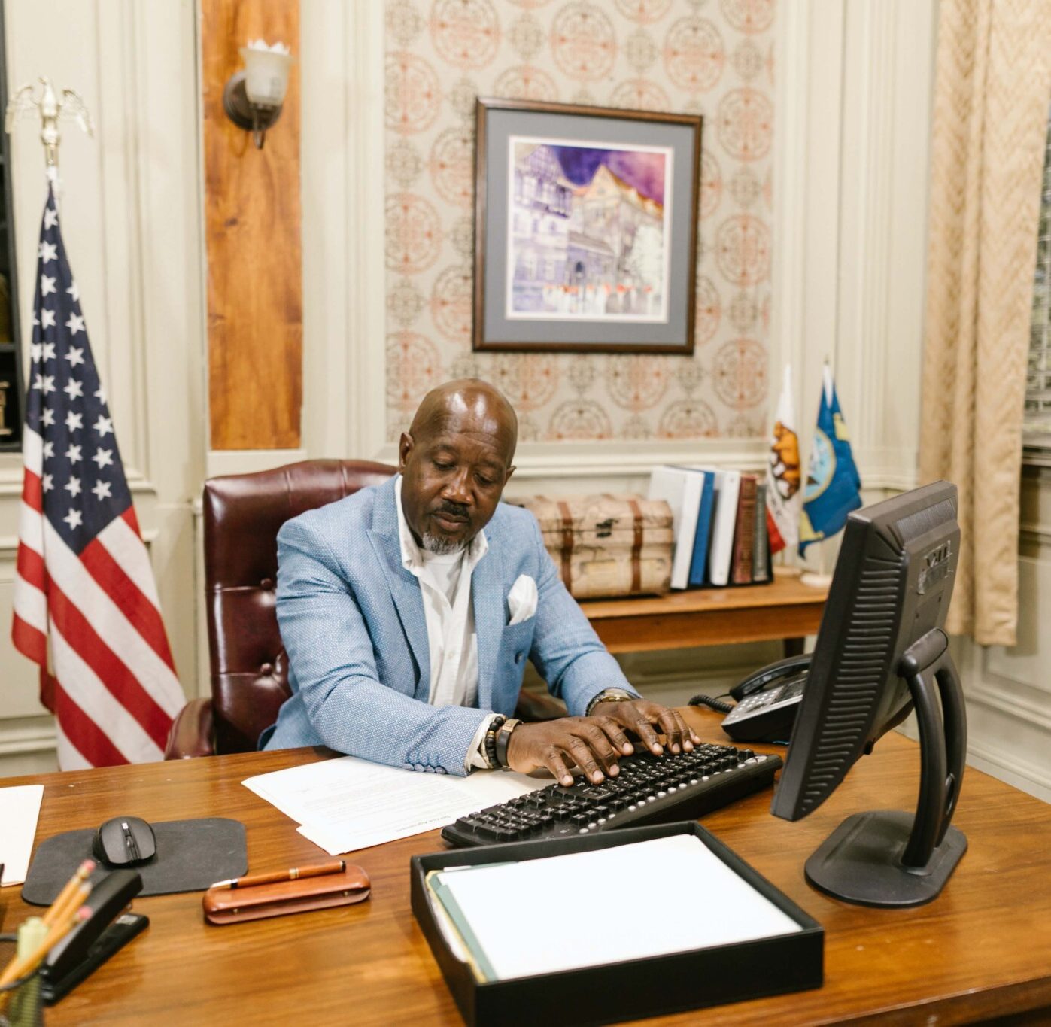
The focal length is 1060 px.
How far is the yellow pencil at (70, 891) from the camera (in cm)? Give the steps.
Opposite edges: (95, 864), (50, 926)
Actual span across the view ≈ 5.7 cm
Apparent span = √((95 - 50)² + (926 - 864)²) = 77 px
Depth = focal length × actual span / apparent span = 1060 × 5.7 / 77 = 78.5 cm
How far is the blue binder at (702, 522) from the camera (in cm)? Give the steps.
Opposite edges: (707, 470), (697, 587)
Actual span across the view ≈ 34.7 cm
Apparent span = √((707 - 697)² + (587 - 470)²) = 117 px
Depth = focal length × actual span / apparent span = 1060 × 34.7 / 117 = 314.4 cm
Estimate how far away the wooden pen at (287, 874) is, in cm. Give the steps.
Opposite edges: (209, 888), (348, 864)
Actual span across the view ≈ 14.8 cm
Apparent span = √((348 - 209)² + (888 - 864)²) = 141 px
Depth = focal length × actual span / apparent span = 1060 × 14.8 / 141 = 111.3 cm
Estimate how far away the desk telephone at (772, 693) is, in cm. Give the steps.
Opposite edges: (811, 654), (733, 740)
Actual span across the view ≈ 17.9 cm
Apparent span = √((811 - 733)² + (740 - 654)²) = 116 px
Depth = focal length × actual span / apparent span = 1060 × 17.9 / 116 = 163.6 cm
